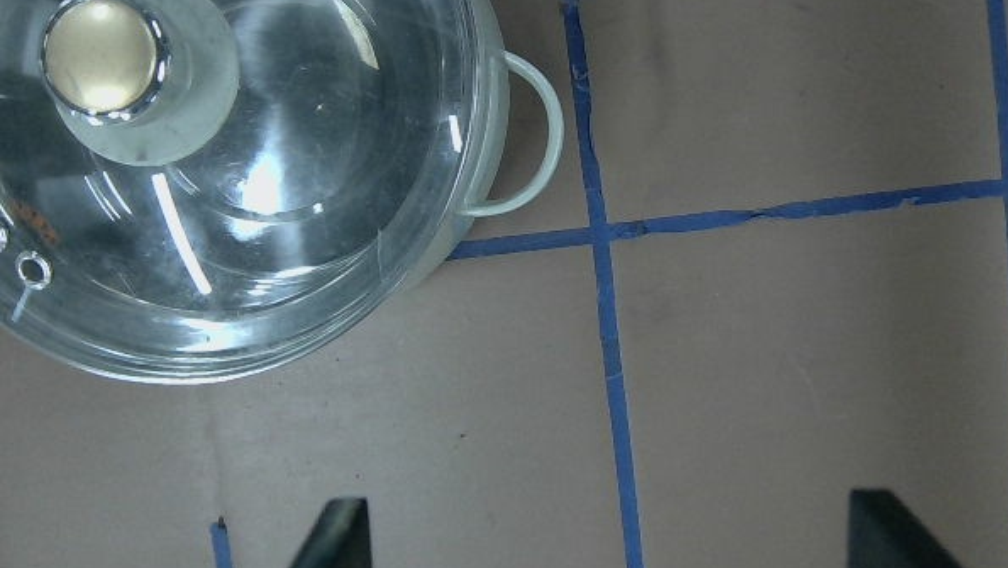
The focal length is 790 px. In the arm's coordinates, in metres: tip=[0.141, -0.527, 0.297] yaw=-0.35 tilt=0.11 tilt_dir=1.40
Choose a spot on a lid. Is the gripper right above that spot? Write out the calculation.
Lid: at (178, 48)
Where the gripper would land: (579, 324)
Gap right in the image ≈ -0.136 m
Gap up in the image ≈ 0.122 m
Image right, in the arm's axes = (cos(yaw), sin(yaw)) = (cos(-0.35), sin(-0.35)) = (0.939, -0.343)
Image up, in the arm's axes = (-sin(yaw), cos(yaw)) = (0.343, 0.939)
Move = gap right · image right + gap up · image up = -0.136 · (0.939, -0.343) + 0.122 · (0.343, 0.939) = (-0.086, 0.161) m
New position = tip + move = (0.141, -0.527) + (-0.086, 0.161) = (0.055, -0.366) m
Length of the move = √((-0.086)² + 0.161²) = 0.183 m
Lined up (within 0.02 m)? 0.183 ≥ 0.02, so no
